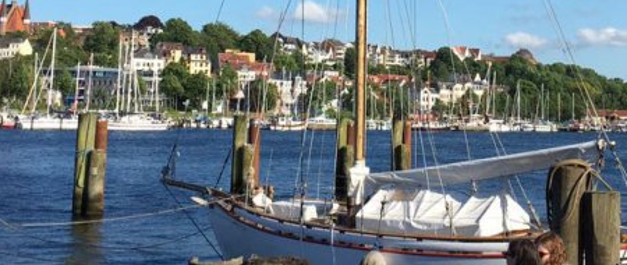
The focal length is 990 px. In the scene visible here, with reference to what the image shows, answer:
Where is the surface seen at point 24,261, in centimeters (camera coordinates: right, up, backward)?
(-654, -294, -2345)

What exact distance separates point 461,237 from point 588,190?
3.67 m

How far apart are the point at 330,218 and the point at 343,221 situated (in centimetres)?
70

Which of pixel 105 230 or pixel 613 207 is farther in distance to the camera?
pixel 105 230

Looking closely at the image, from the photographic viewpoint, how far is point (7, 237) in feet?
90.6

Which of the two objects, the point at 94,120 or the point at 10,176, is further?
the point at 10,176

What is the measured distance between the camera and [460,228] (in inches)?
636

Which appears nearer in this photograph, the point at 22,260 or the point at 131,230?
the point at 22,260

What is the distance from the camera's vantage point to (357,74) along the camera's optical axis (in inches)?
807

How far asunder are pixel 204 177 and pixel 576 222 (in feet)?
146

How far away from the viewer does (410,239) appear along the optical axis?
634 inches

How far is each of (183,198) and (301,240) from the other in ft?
82.6

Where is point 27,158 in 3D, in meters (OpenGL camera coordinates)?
(-19.74, -1.78, -71.31)

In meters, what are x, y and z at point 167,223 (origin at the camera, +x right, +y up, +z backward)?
(-4.59, -2.91, -32.19)

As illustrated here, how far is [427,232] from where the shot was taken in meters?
16.3

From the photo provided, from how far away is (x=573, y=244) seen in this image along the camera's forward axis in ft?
37.6

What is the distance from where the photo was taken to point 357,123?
19699mm

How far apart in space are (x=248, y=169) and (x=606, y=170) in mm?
44798

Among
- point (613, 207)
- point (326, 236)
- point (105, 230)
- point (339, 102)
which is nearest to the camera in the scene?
point (613, 207)

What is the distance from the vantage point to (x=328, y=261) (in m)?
17.3

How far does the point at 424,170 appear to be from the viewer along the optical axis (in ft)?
55.8

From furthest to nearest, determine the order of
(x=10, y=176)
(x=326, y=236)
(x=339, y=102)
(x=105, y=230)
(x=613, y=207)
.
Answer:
1. (x=10, y=176)
2. (x=105, y=230)
3. (x=339, y=102)
4. (x=326, y=236)
5. (x=613, y=207)

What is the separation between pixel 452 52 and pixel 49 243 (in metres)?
12.2
